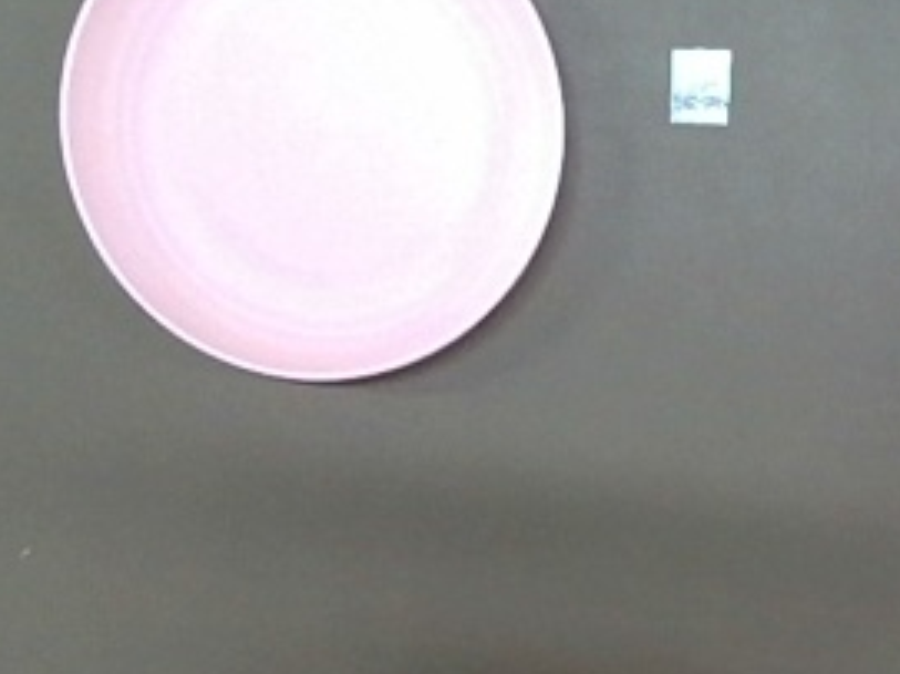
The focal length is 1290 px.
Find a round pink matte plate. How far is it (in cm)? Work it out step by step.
Position in the image: (307, 78)
Opposite edges: (61, 122), (562, 122)
Span in the image = 562 - 61 = 501 px
Physical span ≈ 19.9 cm
Distance = focal length · physical span / span in the image = 1290 · 19.9 / 501 = 51.2 cm
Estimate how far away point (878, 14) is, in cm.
52.0
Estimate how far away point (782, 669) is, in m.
0.562
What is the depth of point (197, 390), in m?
0.545
